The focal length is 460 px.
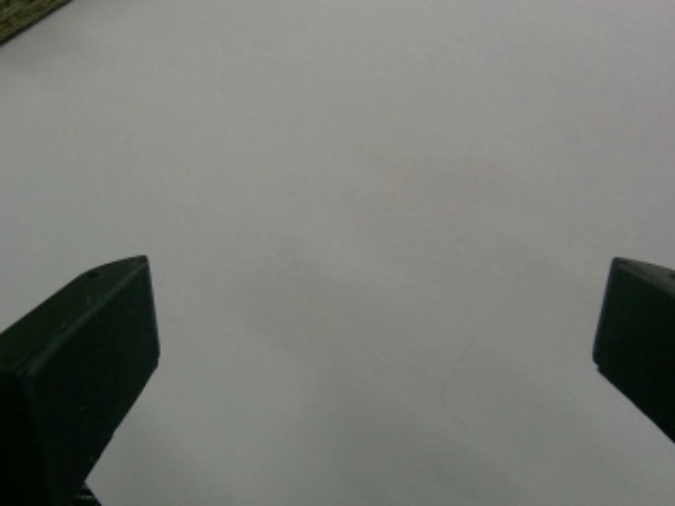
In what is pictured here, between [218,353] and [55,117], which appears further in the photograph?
[55,117]

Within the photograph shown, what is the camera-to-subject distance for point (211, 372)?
0.19 m

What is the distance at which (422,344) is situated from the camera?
0.615ft

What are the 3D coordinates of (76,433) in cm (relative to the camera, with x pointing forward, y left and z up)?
(6.6, 3.8, -2.6)

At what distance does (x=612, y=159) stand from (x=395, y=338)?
0.452 feet

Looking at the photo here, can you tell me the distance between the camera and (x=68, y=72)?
0.32 m

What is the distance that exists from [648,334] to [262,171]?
0.655 ft

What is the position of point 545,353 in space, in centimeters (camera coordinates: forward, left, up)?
(17.9, -8.1, -3.9)

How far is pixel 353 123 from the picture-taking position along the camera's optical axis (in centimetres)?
25.6

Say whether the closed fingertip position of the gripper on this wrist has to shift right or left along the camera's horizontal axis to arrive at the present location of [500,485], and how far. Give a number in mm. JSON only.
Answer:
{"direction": "right", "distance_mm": 49}

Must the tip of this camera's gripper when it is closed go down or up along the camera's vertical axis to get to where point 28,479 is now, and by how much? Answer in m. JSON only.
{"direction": "down", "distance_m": 0.023}

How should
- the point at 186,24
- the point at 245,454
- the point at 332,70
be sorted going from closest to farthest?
1. the point at 245,454
2. the point at 332,70
3. the point at 186,24

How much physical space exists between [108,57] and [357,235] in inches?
9.45

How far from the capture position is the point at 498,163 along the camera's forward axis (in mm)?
228

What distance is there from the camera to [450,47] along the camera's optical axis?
278mm

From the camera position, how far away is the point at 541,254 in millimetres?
200

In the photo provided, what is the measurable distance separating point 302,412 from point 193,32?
0.28 m

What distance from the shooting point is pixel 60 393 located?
6.2 centimetres

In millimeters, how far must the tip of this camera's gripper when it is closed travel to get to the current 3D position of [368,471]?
91

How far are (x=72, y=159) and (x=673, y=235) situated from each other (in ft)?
1.04

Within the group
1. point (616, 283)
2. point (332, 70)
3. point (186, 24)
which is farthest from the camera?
point (186, 24)

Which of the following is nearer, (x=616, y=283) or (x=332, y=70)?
(x=616, y=283)

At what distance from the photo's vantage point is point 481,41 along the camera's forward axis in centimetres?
27.7

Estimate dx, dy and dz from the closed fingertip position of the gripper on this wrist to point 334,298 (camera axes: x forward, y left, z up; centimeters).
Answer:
(9.1, 0.9, -1.4)

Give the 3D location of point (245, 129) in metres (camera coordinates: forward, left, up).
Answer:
(0.266, 0.053, 0.072)

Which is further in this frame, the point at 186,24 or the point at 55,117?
the point at 186,24

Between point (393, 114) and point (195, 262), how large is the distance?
13.3 centimetres
